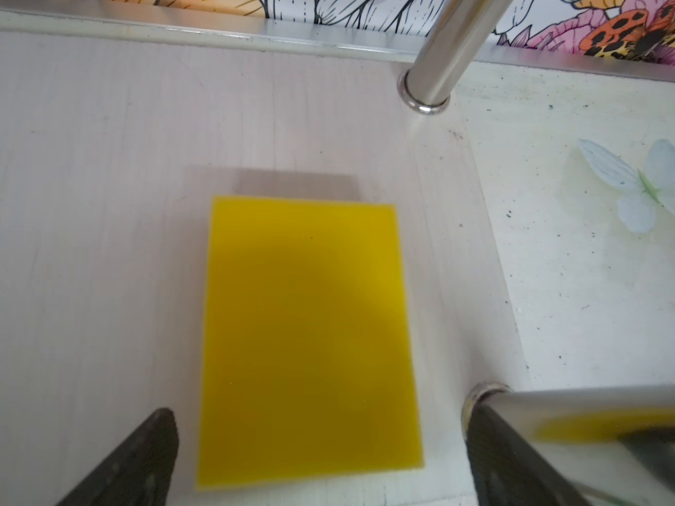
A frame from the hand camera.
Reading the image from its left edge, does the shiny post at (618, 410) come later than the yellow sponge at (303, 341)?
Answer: Yes.
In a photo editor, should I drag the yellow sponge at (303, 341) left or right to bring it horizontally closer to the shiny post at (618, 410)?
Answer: Right.
